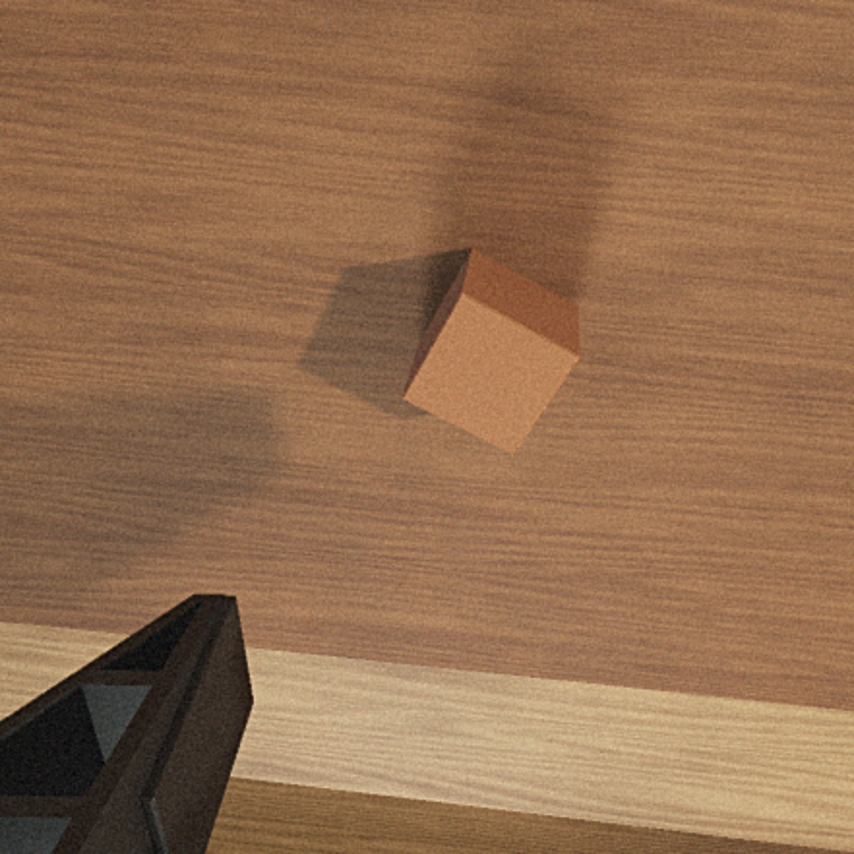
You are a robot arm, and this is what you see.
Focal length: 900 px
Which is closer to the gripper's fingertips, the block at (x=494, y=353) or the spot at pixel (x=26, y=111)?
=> block at (x=494, y=353)
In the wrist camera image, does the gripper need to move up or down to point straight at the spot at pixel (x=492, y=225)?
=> up
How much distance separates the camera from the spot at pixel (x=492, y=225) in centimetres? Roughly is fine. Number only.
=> 19
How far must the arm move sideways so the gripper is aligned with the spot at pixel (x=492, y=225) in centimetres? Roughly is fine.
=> 1 to the left
